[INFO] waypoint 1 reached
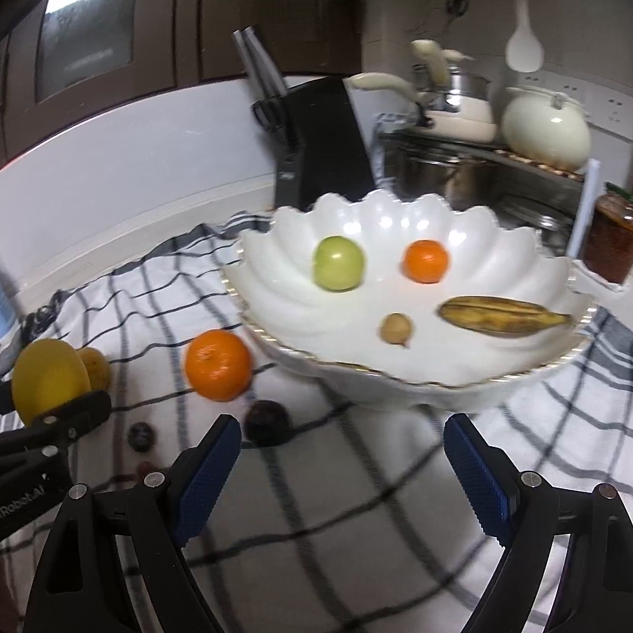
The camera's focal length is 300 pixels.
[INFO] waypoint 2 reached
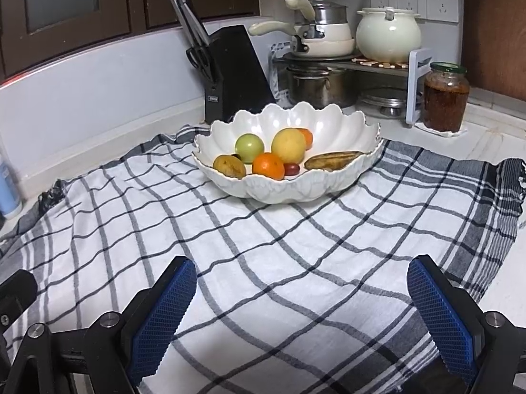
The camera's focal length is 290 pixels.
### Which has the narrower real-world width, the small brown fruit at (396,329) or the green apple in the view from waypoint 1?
the small brown fruit

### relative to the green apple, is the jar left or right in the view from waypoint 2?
right

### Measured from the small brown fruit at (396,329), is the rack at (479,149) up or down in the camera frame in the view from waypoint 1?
up

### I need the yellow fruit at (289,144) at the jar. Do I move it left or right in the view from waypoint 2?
right

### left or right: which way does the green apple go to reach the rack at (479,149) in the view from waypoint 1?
right

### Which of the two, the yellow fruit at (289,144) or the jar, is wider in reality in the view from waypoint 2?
the jar

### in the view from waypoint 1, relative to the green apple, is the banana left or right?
right

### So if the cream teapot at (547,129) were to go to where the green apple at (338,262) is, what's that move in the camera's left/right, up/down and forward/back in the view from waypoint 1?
left: 30.4 cm, down: 24.2 cm, back: 3.8 cm

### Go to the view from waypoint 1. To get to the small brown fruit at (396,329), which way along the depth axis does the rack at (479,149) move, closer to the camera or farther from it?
closer

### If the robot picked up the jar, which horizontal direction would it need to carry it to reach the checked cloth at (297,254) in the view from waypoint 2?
left

